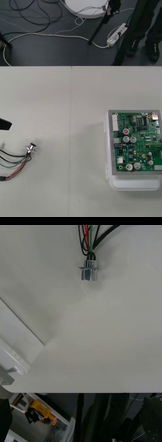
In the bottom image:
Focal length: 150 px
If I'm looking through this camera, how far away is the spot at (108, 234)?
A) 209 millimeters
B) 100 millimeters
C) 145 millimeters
A

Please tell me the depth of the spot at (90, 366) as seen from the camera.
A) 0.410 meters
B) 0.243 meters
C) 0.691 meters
A

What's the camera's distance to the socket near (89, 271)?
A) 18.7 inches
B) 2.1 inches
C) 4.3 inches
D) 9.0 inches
D

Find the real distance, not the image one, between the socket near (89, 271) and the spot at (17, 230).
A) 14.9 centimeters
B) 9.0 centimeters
A

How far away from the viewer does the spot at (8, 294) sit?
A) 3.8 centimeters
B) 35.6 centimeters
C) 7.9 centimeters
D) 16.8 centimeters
B

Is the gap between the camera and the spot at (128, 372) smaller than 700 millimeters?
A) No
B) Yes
B

